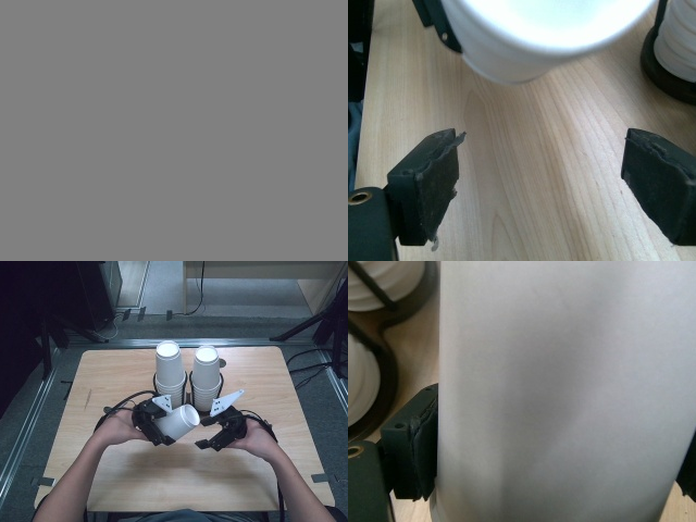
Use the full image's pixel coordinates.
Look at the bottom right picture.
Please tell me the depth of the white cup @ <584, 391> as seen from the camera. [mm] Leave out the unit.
43

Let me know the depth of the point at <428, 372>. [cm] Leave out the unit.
19.0

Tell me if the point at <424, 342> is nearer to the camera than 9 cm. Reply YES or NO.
NO

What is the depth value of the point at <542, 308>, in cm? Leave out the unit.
4.0

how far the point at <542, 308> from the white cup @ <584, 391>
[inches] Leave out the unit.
0.7

